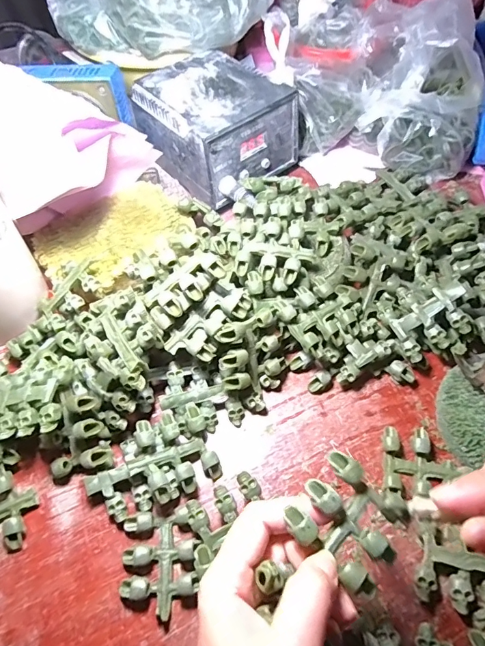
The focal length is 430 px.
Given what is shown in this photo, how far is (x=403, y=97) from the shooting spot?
433 mm

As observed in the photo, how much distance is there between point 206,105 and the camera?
0.401m

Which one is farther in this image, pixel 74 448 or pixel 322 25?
pixel 322 25

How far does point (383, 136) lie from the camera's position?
17.45 inches

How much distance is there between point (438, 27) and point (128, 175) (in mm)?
297

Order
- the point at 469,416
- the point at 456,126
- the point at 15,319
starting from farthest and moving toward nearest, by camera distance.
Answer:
the point at 456,126
the point at 15,319
the point at 469,416

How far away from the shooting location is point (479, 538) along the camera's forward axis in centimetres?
18.4

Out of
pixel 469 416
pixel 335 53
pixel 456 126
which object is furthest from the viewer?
pixel 335 53

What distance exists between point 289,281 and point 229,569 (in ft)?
0.688

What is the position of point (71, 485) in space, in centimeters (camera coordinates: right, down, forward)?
(-12.8, 12.1, 31.9)

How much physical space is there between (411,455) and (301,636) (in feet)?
0.596

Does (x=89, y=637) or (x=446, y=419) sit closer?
(x=89, y=637)

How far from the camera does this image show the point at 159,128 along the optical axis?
1.410ft

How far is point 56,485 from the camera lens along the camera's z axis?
0.318 meters

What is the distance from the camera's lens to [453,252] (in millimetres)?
390

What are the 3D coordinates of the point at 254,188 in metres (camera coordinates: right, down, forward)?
(0.011, -0.125, 0.395)

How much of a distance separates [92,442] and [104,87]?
33.7cm

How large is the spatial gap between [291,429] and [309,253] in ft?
0.472

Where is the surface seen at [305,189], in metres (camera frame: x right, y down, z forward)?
(0.059, -0.125, 0.399)

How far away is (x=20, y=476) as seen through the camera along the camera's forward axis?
12.68 inches

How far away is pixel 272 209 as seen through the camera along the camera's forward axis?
0.377 m

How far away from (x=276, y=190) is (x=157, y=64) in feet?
0.707
